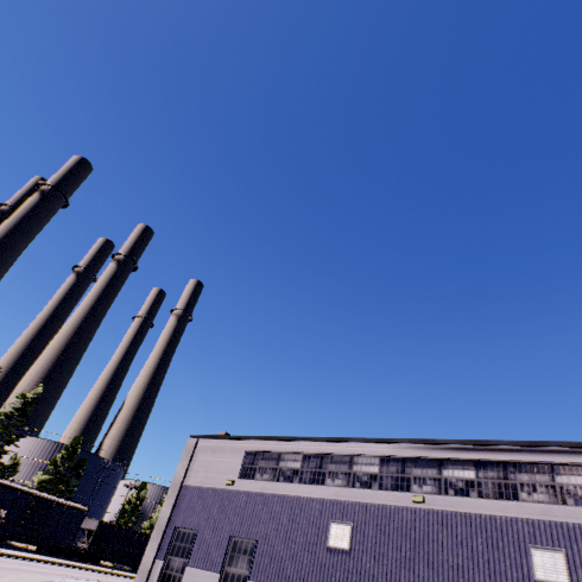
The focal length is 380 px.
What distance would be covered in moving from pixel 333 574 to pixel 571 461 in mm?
9841

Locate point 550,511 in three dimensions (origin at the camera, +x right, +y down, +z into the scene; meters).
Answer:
(8.95, 7.70, 12.02)

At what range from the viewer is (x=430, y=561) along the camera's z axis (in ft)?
41.5

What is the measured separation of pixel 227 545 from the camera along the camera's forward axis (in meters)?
16.5

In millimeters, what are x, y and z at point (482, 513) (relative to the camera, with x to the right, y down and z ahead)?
(7033, 8272, 12875)

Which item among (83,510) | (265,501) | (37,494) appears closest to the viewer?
(265,501)

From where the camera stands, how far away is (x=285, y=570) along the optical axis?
1469 cm

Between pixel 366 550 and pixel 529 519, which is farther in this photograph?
pixel 366 550

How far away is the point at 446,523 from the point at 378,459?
3.67 m

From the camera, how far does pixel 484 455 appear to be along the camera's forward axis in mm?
14134

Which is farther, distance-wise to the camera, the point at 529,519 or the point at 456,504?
the point at 456,504

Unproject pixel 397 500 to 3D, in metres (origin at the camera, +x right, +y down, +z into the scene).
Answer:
(4.35, 8.67, 14.51)

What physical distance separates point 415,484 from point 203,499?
10733 mm

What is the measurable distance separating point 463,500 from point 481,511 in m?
0.67

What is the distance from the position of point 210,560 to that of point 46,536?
32464mm

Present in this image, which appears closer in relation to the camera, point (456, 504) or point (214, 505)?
point (456, 504)

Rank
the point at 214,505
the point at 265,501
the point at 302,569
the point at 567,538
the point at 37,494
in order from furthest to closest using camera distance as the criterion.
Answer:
the point at 37,494 → the point at 214,505 → the point at 265,501 → the point at 302,569 → the point at 567,538

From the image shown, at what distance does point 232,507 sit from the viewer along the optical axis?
17.7 m

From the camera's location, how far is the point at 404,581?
496 inches

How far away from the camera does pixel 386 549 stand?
13.5m

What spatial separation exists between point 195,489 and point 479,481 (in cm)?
1390

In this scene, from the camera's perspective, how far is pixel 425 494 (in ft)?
46.5

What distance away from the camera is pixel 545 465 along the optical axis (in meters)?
13.1
